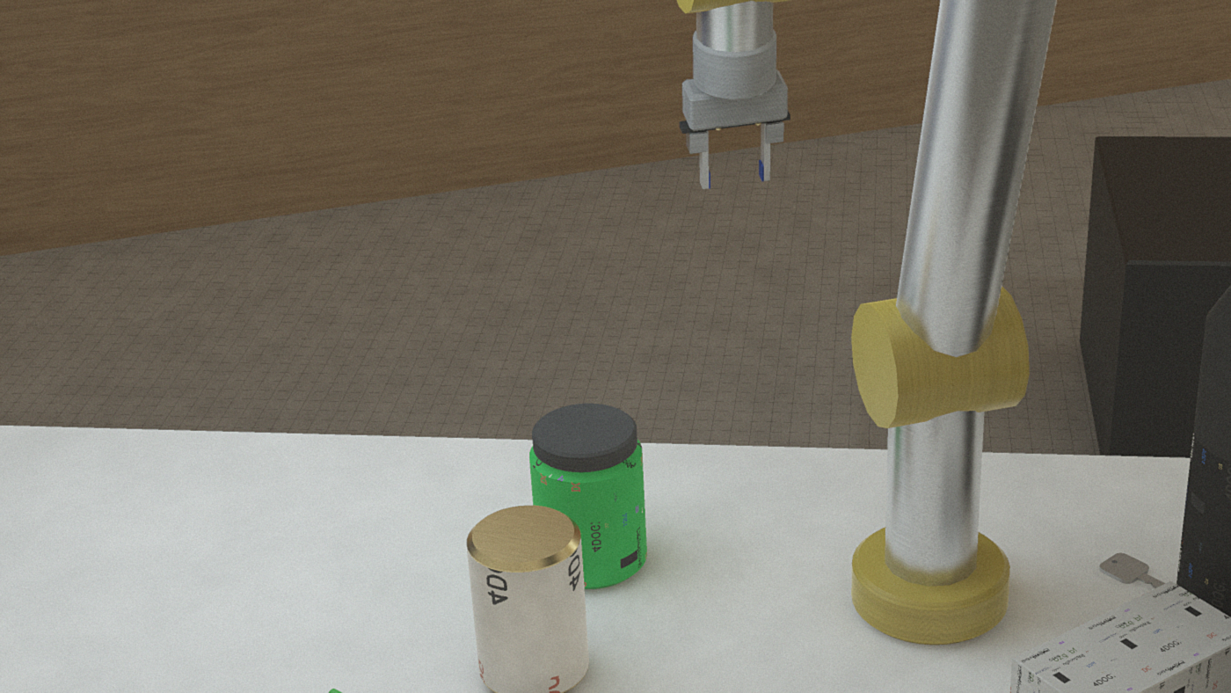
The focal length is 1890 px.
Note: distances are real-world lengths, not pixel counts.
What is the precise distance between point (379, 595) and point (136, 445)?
320 millimetres

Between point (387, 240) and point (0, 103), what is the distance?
70.2cm

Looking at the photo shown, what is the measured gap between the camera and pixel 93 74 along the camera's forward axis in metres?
3.27

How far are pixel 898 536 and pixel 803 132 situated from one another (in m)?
2.47

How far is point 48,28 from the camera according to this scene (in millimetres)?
3221

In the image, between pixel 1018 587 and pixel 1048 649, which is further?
pixel 1018 587

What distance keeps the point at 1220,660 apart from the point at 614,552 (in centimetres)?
41.4

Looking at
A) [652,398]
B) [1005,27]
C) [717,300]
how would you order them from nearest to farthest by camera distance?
[1005,27] → [652,398] → [717,300]

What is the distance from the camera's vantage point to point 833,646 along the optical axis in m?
1.28

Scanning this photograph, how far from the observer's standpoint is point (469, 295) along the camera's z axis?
3.15 m

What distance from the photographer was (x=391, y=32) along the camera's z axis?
132.92 inches

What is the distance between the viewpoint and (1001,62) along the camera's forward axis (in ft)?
3.42

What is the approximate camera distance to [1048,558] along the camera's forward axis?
53.38 inches

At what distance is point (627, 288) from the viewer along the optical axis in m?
3.14

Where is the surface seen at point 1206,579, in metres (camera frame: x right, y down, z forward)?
(0.381, 0.150, 1.216)

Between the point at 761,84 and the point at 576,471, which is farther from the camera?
the point at 761,84

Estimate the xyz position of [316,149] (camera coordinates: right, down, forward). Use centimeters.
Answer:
(-54.4, -35.9, 343.9)

